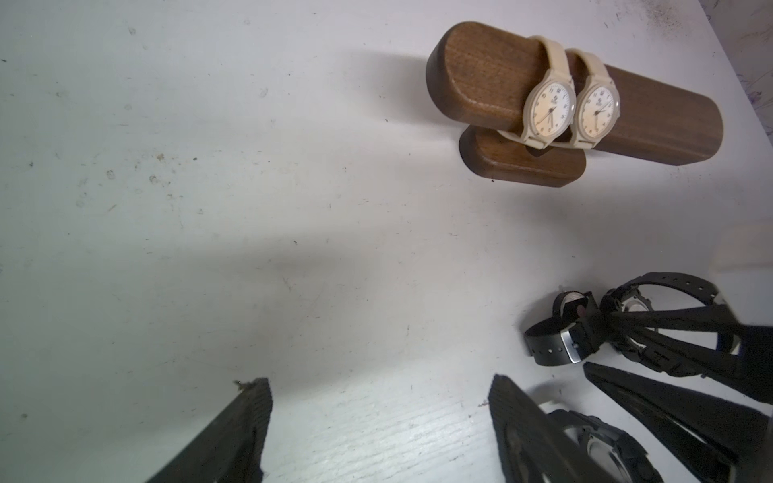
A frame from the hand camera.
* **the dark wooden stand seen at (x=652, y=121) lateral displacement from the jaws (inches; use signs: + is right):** 8
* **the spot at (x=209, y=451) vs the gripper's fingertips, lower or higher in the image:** lower
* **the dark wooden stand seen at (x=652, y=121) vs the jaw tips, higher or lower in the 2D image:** higher
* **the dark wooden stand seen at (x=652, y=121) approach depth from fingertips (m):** 0.15
